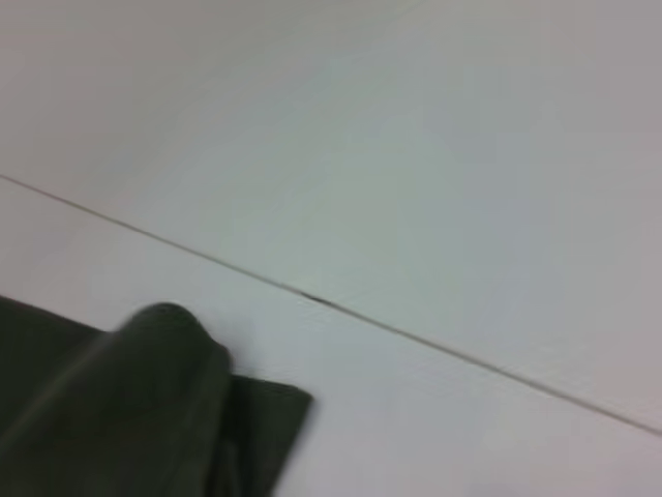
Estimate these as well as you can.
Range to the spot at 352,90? 447 millimeters.
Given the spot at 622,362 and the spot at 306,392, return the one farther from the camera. The spot at 622,362.
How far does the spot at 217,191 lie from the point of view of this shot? 353 millimeters.
